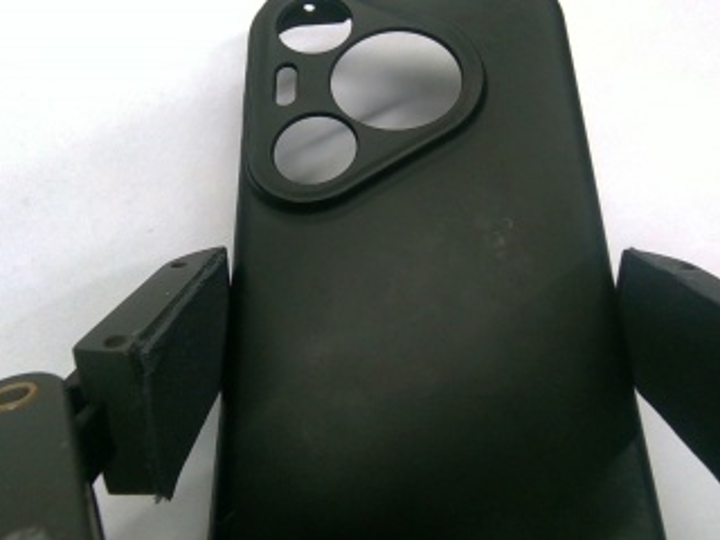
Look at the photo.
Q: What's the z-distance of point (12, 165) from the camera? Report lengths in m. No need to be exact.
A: Approx. 0.13 m
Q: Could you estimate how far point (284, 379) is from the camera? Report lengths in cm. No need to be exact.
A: Approx. 9 cm
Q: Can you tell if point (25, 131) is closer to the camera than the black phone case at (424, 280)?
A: No
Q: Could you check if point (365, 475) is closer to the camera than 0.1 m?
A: Yes
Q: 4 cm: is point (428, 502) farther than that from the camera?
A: Yes
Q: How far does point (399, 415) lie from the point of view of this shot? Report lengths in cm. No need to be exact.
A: Approx. 8 cm
